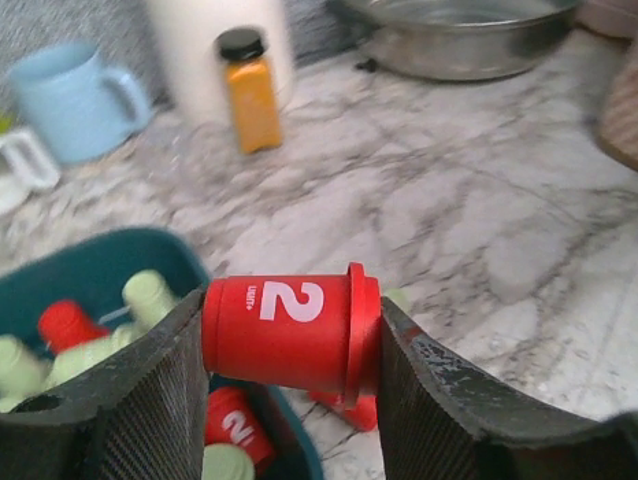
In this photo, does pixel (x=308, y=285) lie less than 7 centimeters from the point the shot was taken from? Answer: No
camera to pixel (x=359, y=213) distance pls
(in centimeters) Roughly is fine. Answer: 44 centimeters
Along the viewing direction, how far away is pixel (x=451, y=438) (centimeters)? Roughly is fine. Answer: 7 centimeters
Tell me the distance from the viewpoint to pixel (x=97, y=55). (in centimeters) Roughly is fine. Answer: 48 centimeters
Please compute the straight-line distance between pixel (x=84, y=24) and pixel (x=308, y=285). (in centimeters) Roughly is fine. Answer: 54 centimeters
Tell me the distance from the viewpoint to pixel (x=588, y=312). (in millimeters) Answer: 352 millimeters
